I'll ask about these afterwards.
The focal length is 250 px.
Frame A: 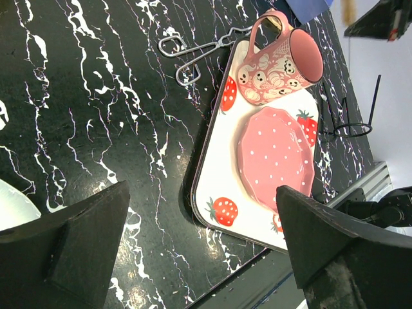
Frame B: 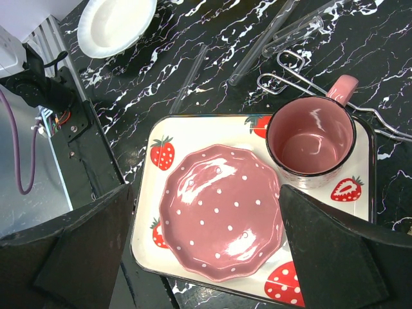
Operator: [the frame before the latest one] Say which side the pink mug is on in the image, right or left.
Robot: Right
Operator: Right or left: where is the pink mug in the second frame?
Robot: Right
